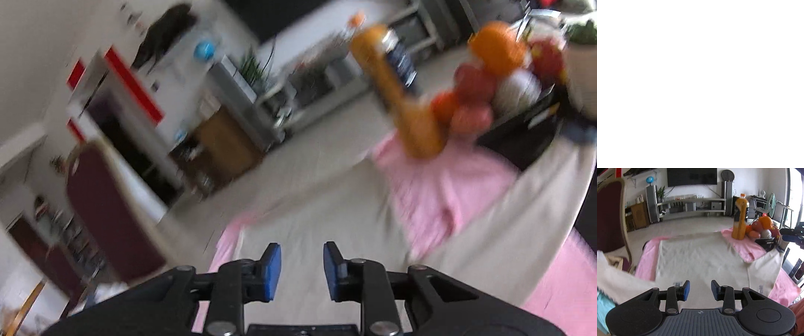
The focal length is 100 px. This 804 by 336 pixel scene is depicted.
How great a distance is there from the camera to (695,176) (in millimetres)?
1822

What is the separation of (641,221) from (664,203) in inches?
26.55

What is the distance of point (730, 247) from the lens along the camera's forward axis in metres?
0.52

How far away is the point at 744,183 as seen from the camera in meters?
2.07

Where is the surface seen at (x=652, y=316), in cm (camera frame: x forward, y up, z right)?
(4.7, -4.1, -3.1)

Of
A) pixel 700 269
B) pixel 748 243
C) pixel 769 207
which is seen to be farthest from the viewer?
pixel 769 207

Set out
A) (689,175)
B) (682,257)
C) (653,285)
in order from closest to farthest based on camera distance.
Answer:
(653,285), (682,257), (689,175)

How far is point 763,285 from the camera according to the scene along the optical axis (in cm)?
30.4

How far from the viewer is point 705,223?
2.01 meters

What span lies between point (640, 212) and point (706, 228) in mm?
1539

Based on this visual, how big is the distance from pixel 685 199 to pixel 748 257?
208.6 cm

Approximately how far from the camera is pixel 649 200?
71.30 inches

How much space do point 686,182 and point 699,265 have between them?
2.31 meters

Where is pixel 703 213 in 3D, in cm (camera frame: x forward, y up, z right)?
(241.8, 100.4, 8.4)

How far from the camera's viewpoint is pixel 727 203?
7.361 feet

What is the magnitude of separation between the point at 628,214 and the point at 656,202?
2.424ft

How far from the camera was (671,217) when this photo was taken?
2.28 m

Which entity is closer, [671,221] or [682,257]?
[682,257]

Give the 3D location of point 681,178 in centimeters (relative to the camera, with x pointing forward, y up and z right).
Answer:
(180.5, 176.8, -44.6)

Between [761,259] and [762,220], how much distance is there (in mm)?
314

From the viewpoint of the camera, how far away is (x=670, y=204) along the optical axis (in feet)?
6.90

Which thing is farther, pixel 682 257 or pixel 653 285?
pixel 682 257

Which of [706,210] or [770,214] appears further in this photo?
[706,210]
